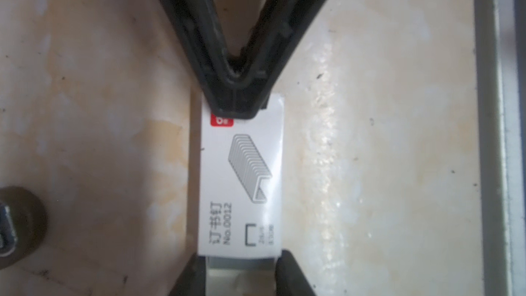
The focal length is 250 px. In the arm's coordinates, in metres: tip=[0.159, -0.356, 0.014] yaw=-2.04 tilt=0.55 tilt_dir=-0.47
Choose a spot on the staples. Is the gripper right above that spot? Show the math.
Staples: at (241, 262)
Where the gripper would land: (238, 268)
Gap right in the image ≈ 0.001 m
Gap up in the image ≈ 0.004 m
Image right, in the arm's axes = (cos(yaw), sin(yaw)) = (cos(-2.04), sin(-2.04)) = (-0.452, -0.892)
Image up, in the arm's axes = (-sin(yaw), cos(yaw)) = (0.892, -0.452)
Move = gap right · image right + gap up · image up = 0.001 · (-0.452, -0.892) + 0.004 · (0.892, -0.452) = (0.003, -0.003) m
Target = tip + move = (0.159, -0.356) + (0.003, -0.003) = (0.162, -0.359) m
Distance to move = √(0.003² + (-0.003)²) = 0.004 m
Lined up (within 0.02 m)? 0.004 < 0.02, so yes
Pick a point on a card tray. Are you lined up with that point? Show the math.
Card tray: at (238, 292)
Where the gripper would land: (238, 268)
Gap right in the image ≈ 0.000 m
Gap up in the image ≈ -0.004 m
Image right, in the arm's axes = (cos(yaw), sin(yaw)) = (cos(-2.04), sin(-2.04)) = (-0.452, -0.892)
Image up, in the arm's axes = (-sin(yaw), cos(yaw)) = (0.892, -0.452)
Move = gap right · image right + gap up · image up = 0.000 · (-0.452, -0.892) + (-0.004) · (0.892, -0.452) = (-0.004, 0.002) m
Target = tip + move = (0.159, -0.356) + (-0.004, 0.002) = (0.155, -0.354) m
Distance to move = √((-0.004)² + 0.002²) = 0.004 m
Lined up (within 0.02 m)? 0.004 < 0.02, so yes
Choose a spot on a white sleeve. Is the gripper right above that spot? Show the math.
White sleeve: at (241, 181)
Where the gripper would land: (238, 268)
Gap right in the image ≈ 0.001 m
Gap up in the image ≈ 0.032 m
Image right, in the arm's axes = (cos(yaw), sin(yaw)) = (cos(-2.04), sin(-2.04)) = (-0.452, -0.892)
Image up, in the arm's axes = (-sin(yaw), cos(yaw)) = (0.892, -0.452)
Move = gap right · image right + gap up · image up = 0.001 · (-0.452, -0.892) + 0.032 · (0.892, -0.452) = (0.028, -0.015) m
Target = tip + move = (0.159, -0.356) + (0.028, -0.015) = (0.187, -0.371) m
Distance to move = √(0.028² + (-0.015)²) = 0.032 m
Lined up (within 0.02 m)? 0.032 ≥ 0.02, so no
